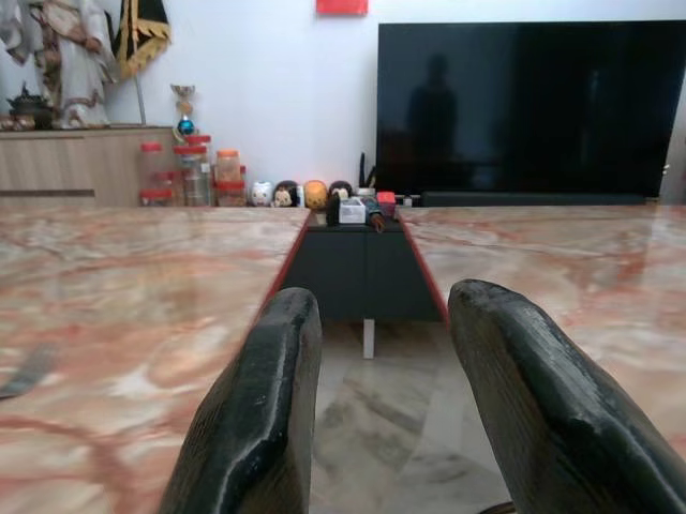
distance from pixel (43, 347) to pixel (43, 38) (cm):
151.6
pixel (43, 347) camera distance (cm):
38.5
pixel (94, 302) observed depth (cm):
48.1
